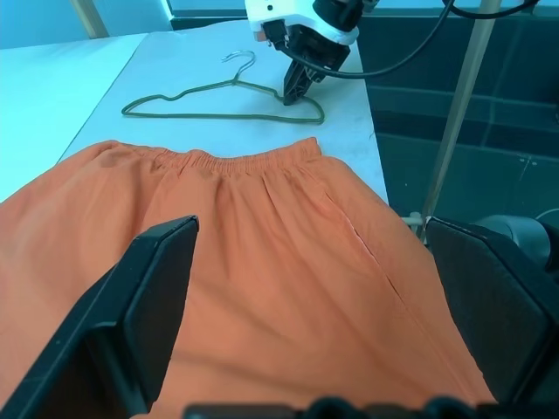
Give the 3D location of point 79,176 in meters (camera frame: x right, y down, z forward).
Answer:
(-0.196, -0.032, 0.334)

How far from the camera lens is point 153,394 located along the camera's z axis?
7.1 centimetres

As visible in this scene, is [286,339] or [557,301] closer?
[557,301]

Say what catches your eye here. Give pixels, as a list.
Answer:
- hanger (219, 98)

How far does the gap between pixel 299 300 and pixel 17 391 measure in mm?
219

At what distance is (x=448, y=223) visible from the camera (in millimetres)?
94

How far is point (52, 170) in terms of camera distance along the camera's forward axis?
358 millimetres

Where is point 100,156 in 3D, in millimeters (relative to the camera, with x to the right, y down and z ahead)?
(-183, -54, 347)

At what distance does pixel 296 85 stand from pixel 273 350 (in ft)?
0.961

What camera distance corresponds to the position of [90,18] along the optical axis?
0.761 metres

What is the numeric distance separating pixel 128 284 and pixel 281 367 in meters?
0.197

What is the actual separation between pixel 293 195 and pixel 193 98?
0.828 feet

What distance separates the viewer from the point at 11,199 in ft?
1.141

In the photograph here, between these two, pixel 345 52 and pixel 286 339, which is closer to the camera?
pixel 286 339

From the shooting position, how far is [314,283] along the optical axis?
0.266m

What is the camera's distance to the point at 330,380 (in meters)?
0.226

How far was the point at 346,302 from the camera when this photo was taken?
25.2 cm

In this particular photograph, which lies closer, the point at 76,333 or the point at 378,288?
the point at 76,333
